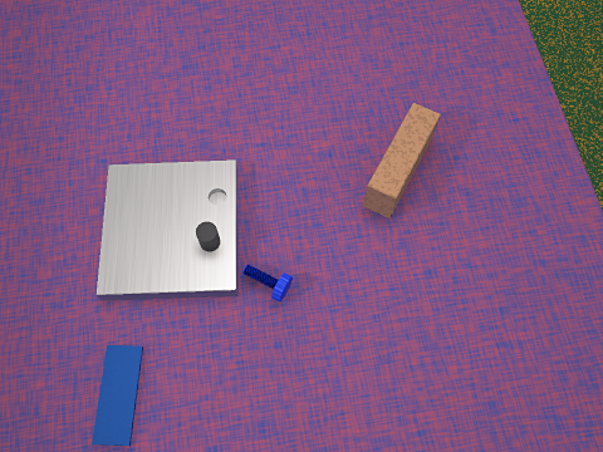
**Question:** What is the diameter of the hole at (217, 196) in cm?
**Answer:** 1.3cm

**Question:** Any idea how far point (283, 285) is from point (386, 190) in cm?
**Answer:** 9.5cm

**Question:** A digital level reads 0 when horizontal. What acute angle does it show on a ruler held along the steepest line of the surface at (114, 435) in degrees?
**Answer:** 0 degrees

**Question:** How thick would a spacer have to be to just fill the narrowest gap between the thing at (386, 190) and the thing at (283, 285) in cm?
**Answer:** 7.7cm

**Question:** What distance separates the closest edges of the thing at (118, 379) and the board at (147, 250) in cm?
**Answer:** 3.2cm

